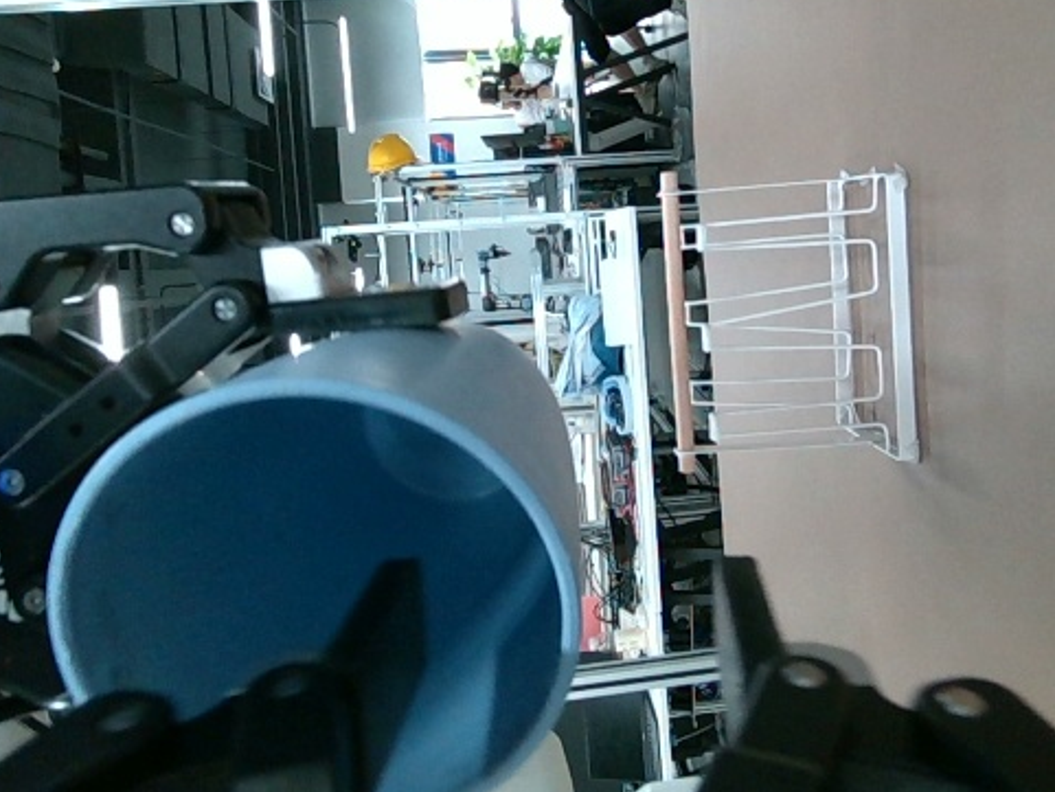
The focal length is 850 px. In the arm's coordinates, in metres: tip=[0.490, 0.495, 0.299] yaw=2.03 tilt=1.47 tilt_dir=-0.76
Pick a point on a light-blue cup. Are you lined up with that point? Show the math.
Light-blue cup: pixel (224, 536)
Spot straight below the gripper: (566, 595)
Gap right in the image: about -0.026 m
Gap up in the image: about -0.001 m
Image right, in the arm's axes = (cos(yaw), sin(yaw)) = (cos(2.03), sin(2.03)) = (-0.443, 0.896)
Image up, in the arm's axes = (-sin(yaw), cos(yaw)) = (-0.896, -0.443)
Move = gap right * image right + gap up * image up = -0.026 * (-0.443, 0.896) + (-0.001) * (-0.896, -0.443) = (0.012, -0.023) m
New position = tip + move = (0.490, 0.495) + (0.012, -0.023) = (0.502, 0.472) m
Distance to move = sqrt(0.012^2 + (-0.023)^2) = 0.026 m
Lined up (within 0.02 m)? 0.026 >= 0.02, so no
